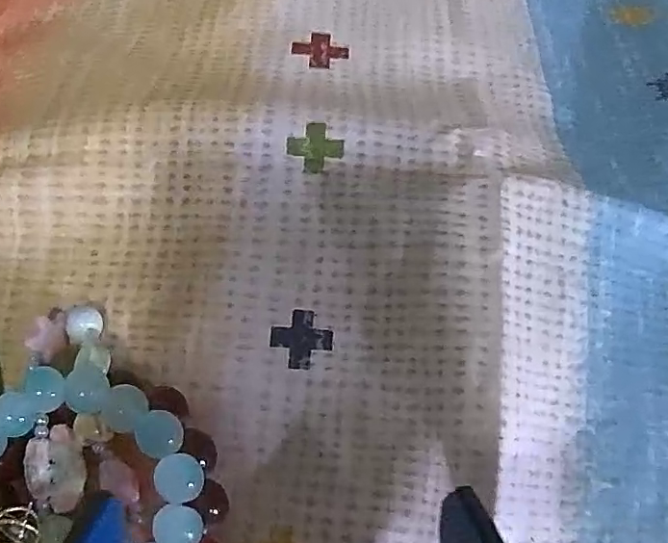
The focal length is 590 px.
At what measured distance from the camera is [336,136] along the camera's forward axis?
0.574 feet

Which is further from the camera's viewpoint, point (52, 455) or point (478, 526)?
point (52, 455)

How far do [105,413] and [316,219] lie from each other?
0.257 ft

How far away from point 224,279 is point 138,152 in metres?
0.050

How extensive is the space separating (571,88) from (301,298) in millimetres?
136

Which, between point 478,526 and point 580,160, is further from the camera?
point 580,160

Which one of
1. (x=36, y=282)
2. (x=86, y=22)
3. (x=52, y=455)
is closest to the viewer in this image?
(x=52, y=455)

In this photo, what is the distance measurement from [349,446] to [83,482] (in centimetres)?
7.0

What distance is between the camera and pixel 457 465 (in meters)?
0.141

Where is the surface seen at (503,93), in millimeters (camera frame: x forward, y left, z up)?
(202, -61, 65)

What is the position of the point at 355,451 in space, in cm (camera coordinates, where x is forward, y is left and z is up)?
(14.3, -0.6, -4.4)

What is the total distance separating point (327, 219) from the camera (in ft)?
0.551

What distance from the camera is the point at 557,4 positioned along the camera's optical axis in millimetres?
234

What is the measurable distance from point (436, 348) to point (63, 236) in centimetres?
11.4

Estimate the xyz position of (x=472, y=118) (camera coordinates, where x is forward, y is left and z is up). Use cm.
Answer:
(18.6, -4.5, 5.1)

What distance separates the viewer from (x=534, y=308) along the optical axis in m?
0.158

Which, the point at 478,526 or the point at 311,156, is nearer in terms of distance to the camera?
the point at 478,526

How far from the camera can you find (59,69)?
19.6 cm

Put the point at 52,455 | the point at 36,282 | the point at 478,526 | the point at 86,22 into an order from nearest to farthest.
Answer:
the point at 478,526
the point at 52,455
the point at 36,282
the point at 86,22

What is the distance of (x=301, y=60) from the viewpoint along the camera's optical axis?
202 millimetres

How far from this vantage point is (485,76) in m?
0.205

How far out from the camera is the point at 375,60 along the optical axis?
8.06 inches
